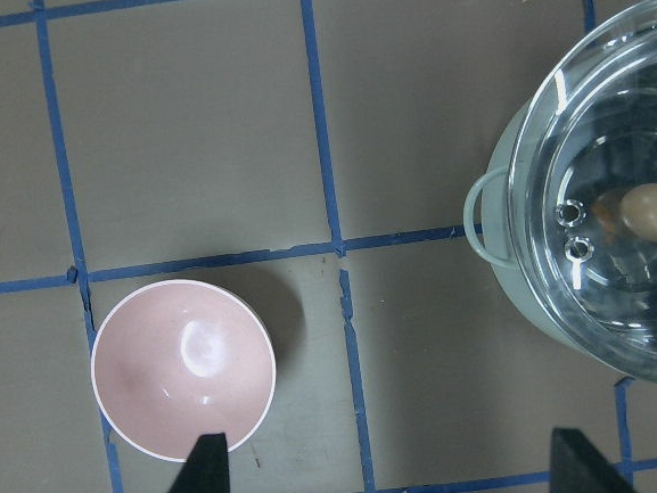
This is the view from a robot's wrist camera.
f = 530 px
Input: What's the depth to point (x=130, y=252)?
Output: 49.0 cm
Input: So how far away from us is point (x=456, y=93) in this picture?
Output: 46.3 cm
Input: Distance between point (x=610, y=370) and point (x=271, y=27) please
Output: 43.4 cm
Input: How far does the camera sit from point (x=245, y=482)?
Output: 49.9 cm
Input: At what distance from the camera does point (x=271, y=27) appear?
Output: 46.9 cm
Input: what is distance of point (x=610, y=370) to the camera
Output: 47.0 cm
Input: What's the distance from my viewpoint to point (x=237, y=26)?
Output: 47.1 cm
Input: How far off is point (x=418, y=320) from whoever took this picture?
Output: 47.8 cm
